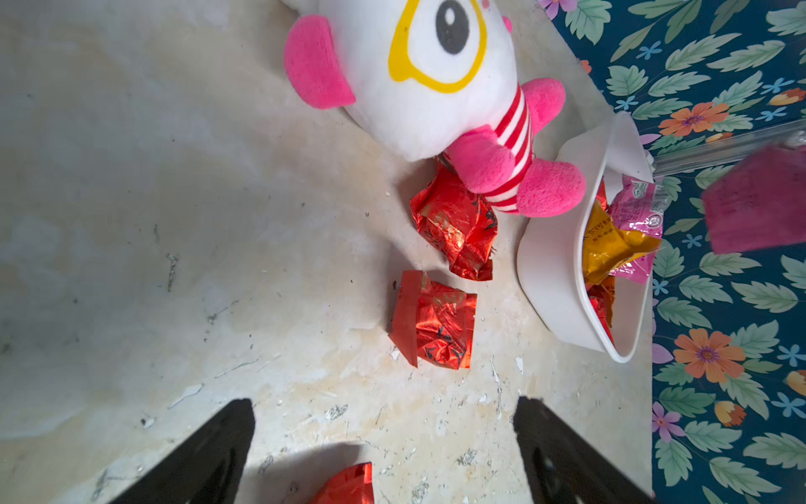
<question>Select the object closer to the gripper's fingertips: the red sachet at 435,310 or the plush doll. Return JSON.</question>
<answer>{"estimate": "red sachet"}</answer>
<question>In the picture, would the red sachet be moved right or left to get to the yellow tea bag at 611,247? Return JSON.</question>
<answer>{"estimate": "right"}</answer>
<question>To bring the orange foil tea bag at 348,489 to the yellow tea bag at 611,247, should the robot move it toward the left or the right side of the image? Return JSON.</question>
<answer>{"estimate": "right"}</answer>
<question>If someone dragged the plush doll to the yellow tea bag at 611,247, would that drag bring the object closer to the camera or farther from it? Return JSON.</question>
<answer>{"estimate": "farther"}</answer>
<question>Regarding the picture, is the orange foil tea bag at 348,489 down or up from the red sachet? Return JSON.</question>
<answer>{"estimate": "down"}</answer>
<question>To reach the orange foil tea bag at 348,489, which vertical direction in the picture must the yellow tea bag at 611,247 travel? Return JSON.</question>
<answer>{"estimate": "down"}</answer>
